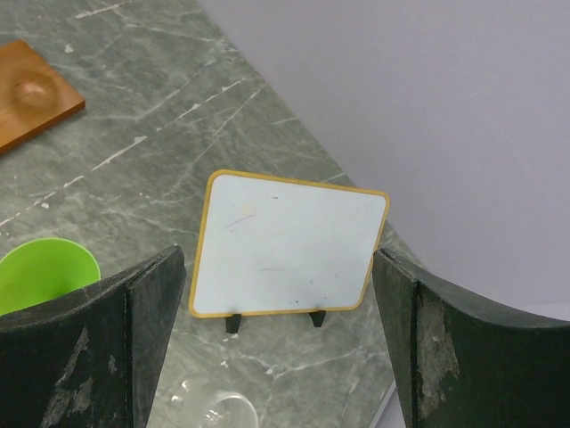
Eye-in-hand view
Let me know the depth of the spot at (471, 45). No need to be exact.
Around 446mm
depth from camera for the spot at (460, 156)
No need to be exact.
Around 546mm
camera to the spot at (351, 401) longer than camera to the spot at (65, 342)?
Yes
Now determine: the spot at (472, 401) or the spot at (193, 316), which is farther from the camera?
The spot at (193, 316)
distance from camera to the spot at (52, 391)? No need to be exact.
Around 66mm
